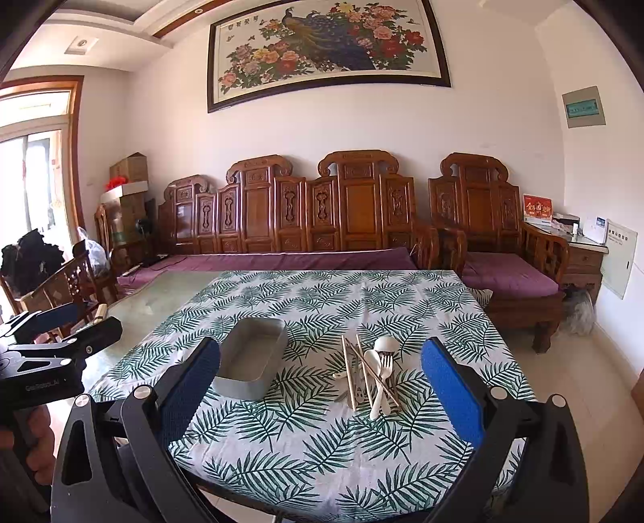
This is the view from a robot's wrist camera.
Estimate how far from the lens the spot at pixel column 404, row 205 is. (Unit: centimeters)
145.0 cm

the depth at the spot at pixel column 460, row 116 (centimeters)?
122.1 cm

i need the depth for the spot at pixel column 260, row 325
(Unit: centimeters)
57.7 cm

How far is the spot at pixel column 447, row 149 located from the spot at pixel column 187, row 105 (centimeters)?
206.7 cm

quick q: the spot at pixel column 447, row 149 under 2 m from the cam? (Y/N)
Y

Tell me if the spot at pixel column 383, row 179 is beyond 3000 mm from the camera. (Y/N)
N

